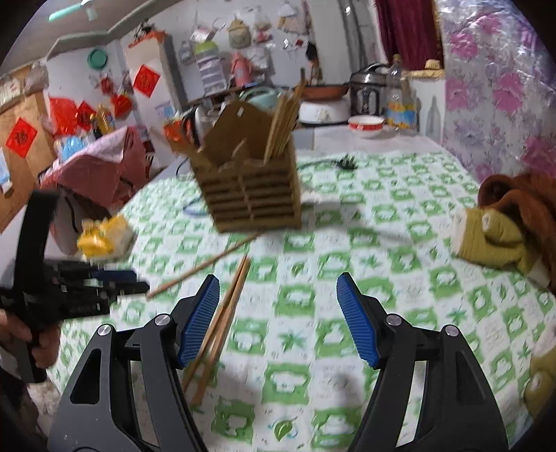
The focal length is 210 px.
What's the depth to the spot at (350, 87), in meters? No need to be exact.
approximately 0.74 m
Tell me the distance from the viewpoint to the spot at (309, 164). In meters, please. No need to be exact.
approximately 0.49 m
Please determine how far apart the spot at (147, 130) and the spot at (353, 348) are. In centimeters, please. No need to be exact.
approximately 292 cm
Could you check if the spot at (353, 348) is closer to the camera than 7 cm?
no
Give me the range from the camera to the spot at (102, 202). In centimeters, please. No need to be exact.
approximately 124 cm
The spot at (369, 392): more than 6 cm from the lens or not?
yes
